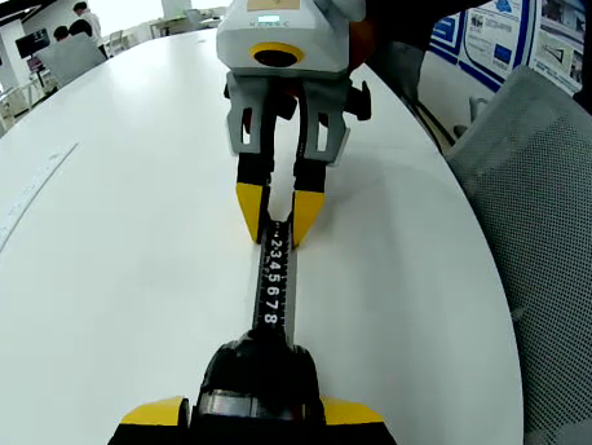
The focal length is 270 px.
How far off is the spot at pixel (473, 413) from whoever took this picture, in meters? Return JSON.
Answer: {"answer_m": 0.132}
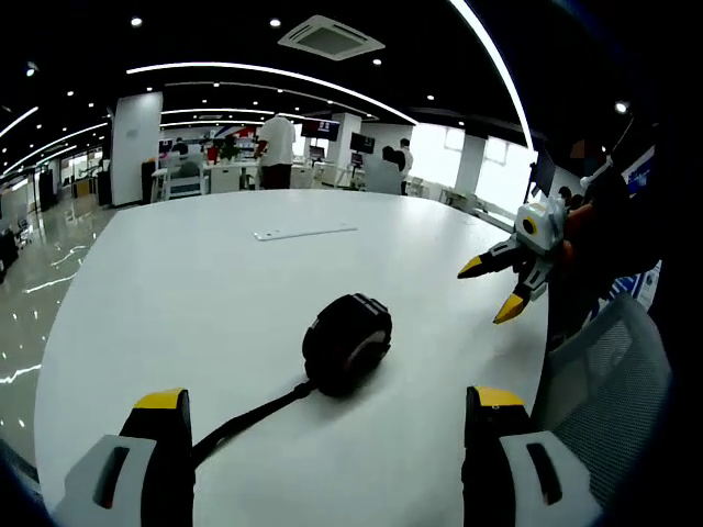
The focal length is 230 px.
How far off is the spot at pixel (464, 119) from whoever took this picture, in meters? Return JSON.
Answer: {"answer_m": 4.311}
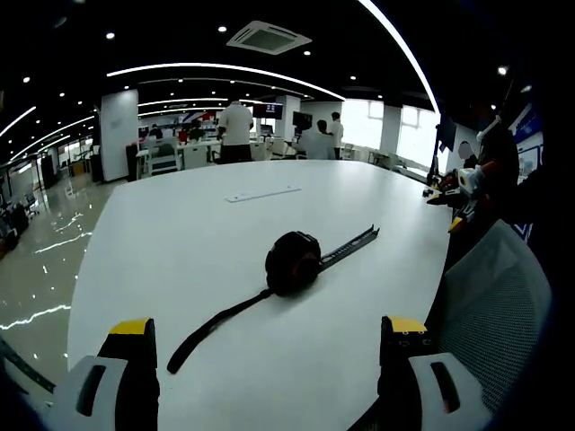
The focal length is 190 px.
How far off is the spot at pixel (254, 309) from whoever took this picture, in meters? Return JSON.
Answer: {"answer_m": 0.244}
